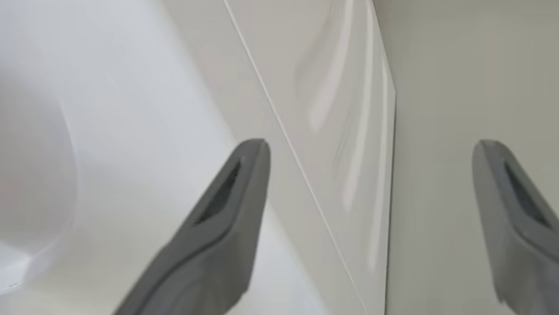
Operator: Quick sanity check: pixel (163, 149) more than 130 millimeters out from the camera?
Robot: Yes
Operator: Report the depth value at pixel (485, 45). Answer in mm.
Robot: The depth of pixel (485, 45) is 786 millimeters.
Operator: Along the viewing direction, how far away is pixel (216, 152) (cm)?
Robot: From where the picture was taken, pixel (216, 152) is about 26.0 centimeters away.
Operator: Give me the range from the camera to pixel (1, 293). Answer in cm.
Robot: Seen from the camera, pixel (1, 293) lies at a depth of 41.9 centimeters.
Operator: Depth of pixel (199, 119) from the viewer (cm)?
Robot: Pixel (199, 119) lies at roughly 24.6 centimeters from the camera.
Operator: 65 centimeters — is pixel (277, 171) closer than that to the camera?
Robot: Yes
